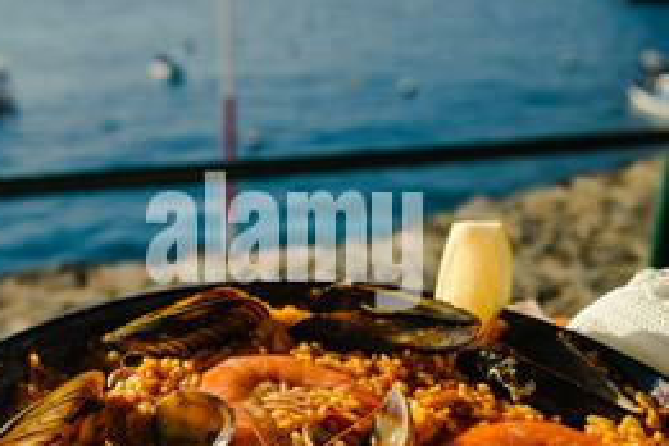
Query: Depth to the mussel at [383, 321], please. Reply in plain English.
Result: Looking through the camera, the mussel at [383, 321] is about 556mm away.
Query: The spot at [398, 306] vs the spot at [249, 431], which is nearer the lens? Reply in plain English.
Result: Comparing the spot at [398, 306] with the spot at [249, 431], the nearer to the camera is the spot at [249, 431].
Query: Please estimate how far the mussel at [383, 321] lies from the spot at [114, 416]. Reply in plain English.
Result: Taking depth into account, the mussel at [383, 321] and the spot at [114, 416] are 128mm apart.
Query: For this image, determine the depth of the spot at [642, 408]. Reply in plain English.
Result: The estimated depth of the spot at [642, 408] from the camera is 508mm.
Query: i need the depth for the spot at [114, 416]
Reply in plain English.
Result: The distance from the camera to the spot at [114, 416] is 492mm.
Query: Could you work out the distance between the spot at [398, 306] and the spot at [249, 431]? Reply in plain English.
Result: Taking depth into account, the spot at [398, 306] and the spot at [249, 431] are 105mm apart.
